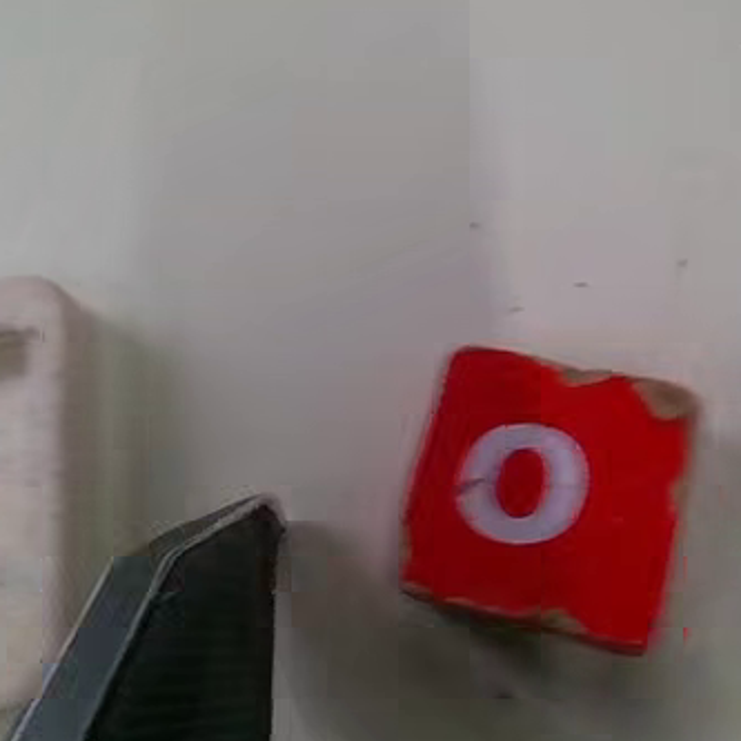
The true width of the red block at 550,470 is 1.1 inches.
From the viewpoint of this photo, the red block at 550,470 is 3.8 inches away.
